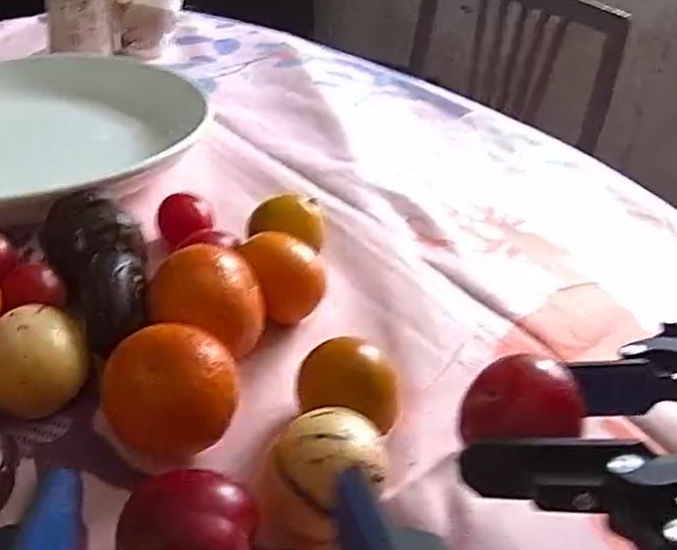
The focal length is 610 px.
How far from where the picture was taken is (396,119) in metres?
0.479

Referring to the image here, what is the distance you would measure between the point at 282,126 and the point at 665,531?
388 mm

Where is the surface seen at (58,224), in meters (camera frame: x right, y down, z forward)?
(-0.120, -0.024, 0.245)

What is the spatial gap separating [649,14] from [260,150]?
4.255 ft

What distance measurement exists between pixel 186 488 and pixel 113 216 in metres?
0.148

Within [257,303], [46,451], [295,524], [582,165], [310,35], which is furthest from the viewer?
[310,35]

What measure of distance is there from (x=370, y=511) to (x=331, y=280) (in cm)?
20.3

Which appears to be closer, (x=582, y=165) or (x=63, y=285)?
(x=63, y=285)

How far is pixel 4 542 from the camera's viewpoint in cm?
7.7

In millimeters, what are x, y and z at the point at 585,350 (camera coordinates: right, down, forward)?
(125, 34, 288)

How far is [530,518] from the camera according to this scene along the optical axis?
0.198 meters

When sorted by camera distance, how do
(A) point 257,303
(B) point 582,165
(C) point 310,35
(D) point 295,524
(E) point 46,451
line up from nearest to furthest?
(D) point 295,524 < (E) point 46,451 < (A) point 257,303 < (B) point 582,165 < (C) point 310,35

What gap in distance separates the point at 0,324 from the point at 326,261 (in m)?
0.168

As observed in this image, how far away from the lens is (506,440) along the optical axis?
6.25 inches

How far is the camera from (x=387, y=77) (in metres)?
0.552

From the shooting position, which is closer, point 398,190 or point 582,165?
point 398,190

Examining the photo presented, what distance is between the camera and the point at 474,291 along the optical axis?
0.309 metres

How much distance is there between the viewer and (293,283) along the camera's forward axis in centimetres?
25.4

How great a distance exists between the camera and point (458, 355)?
264mm

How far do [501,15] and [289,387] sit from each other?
0.913 meters

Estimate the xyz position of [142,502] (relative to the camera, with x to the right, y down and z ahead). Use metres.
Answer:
(-0.046, 0.055, 0.134)

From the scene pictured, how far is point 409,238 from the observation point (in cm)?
34.4

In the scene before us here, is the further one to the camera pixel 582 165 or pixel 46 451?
pixel 582 165
